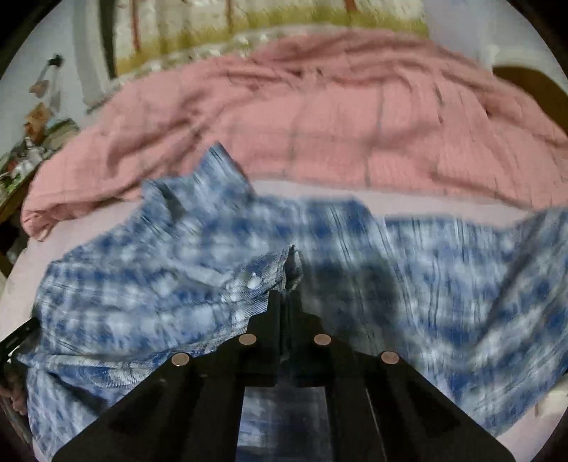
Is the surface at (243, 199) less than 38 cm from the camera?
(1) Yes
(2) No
(1)

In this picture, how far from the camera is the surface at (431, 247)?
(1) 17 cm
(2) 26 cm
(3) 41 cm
(1)

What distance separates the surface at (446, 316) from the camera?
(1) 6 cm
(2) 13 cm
(2)

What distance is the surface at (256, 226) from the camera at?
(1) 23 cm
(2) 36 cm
(1)

